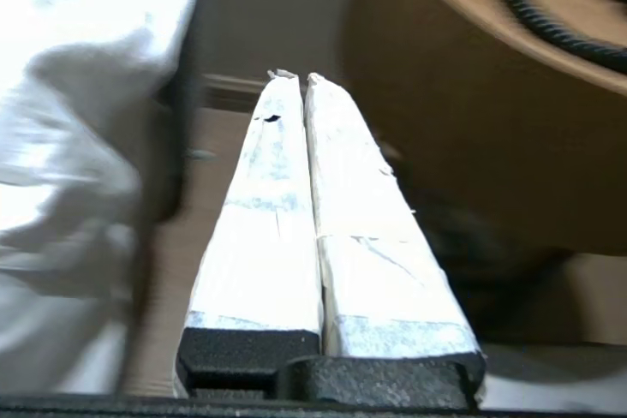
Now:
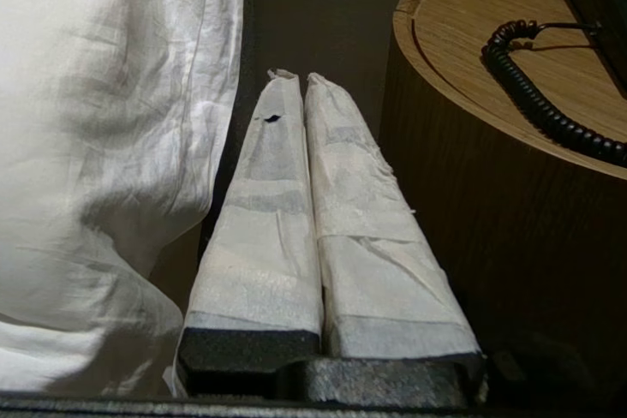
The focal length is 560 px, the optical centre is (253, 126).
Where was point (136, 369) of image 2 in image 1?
[82, 228]
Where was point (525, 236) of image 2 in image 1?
[479, 125]
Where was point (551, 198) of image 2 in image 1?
[512, 89]
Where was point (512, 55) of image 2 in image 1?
out of view
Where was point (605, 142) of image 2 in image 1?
[577, 38]
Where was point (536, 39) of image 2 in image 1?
out of view
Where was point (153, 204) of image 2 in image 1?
[105, 62]
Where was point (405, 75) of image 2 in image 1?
out of view
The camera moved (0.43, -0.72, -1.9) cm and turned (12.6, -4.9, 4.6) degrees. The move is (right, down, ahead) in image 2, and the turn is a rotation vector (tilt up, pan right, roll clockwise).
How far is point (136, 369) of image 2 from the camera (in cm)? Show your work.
In image 1: (82, 228)
Lens distortion: small
With the camera's turn undone = (82, 228) rotated by (-12.6, 4.9, -4.6) degrees = (137, 371)
Disparity in y = 371 − 369 = 2 px, too small to triangulate
Depth by eye ≈ 32.4 cm
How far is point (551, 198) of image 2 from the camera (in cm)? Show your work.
In image 1: (512, 89)
Lens distortion: small
With the camera's turn undone = (512, 89) rotated by (-12.6, 4.9, -4.6) degrees = (575, 190)
Disparity in x = 575 − 551 = 24 px
Pixels from centre = 575 − 253 = 322 px
Depth = (focal length × move right − pixels from centre × move ahead) / disparity = (560 × 0.43 − 322 × (-1.9)) / 24 = (240.8 − (-611.8)) / 24 = 852.6 / 24 = 35.5 cm
